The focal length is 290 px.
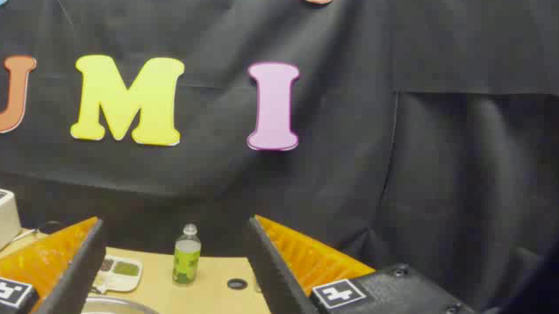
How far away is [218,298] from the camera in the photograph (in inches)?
24.53

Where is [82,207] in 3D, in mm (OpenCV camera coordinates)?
(-608, 213, 729)

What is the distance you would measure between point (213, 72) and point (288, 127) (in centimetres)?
30.8

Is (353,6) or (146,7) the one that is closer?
(146,7)

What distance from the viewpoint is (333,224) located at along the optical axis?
1.045 metres

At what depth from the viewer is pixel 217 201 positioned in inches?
34.58

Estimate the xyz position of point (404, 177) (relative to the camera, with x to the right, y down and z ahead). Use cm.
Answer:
(47.1, 9.9, 96.5)

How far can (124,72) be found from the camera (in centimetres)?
71.3

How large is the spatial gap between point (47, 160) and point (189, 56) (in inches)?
23.50

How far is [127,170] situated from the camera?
762 mm

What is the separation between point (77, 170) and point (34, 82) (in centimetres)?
36.0

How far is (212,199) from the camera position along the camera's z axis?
872 mm

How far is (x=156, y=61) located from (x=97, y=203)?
1.820 ft

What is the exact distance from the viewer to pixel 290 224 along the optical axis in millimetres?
985

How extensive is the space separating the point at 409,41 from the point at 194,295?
1.118 meters

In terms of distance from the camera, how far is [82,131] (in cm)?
69.3

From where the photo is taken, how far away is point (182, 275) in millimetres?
612

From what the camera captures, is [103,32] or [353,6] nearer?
[103,32]

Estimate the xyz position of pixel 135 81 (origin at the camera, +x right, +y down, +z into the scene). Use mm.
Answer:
(-424, -257, 729)

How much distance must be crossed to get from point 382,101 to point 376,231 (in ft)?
1.810
